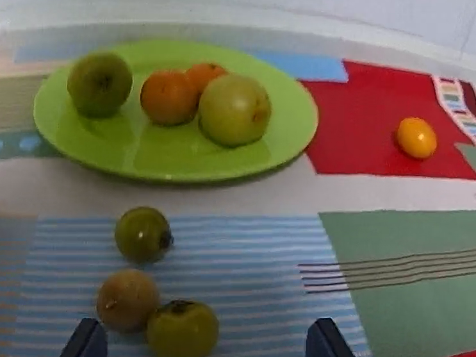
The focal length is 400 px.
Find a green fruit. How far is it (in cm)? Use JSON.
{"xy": [182, 331], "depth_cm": 14.8}
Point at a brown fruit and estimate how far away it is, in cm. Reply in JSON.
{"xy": [127, 300], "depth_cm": 15.8}
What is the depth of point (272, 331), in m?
0.177
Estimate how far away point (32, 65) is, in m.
0.346
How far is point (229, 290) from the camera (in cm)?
19.3
